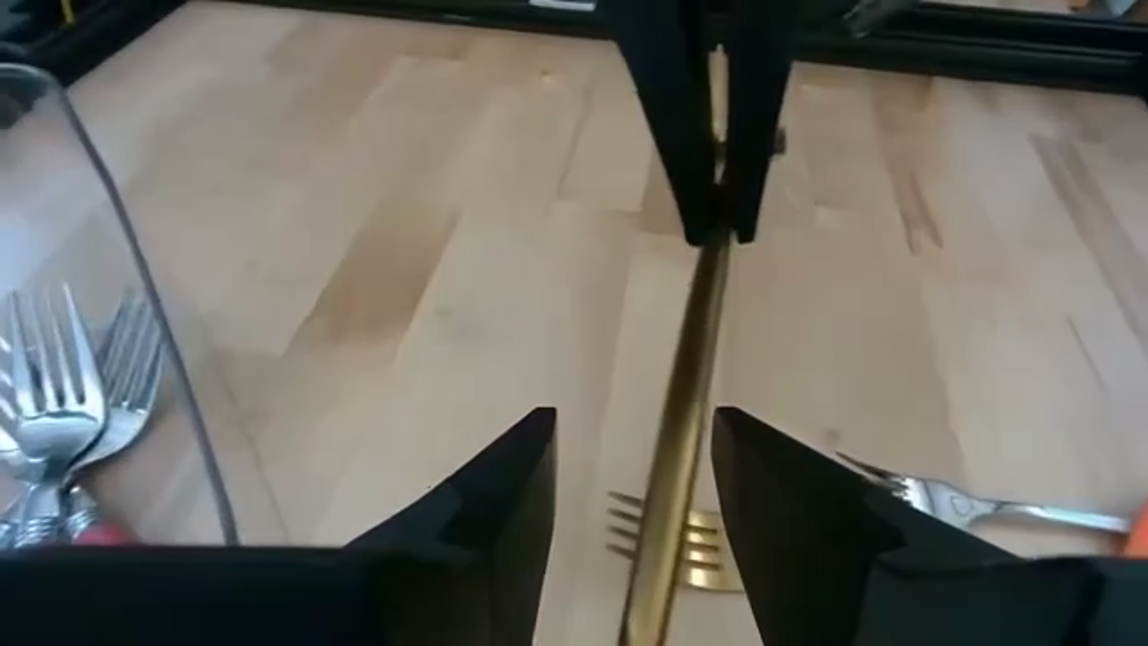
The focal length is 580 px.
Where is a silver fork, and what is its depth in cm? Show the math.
Position in the image: (58, 393)
Endpoints: (17, 417), (106, 414)
Apparent span = √((106 − 17)² + (417 − 414)²) = 89 px
Real span ≈ 3.1 cm
Distance from the camera = focal length × real span ÷ apparent span = 580 × 3.1 ÷ 89 = 20.2 cm
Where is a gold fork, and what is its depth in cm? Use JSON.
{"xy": [707, 573], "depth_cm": 19.4}
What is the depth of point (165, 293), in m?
0.269
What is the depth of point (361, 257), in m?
0.288
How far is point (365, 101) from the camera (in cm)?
37.4
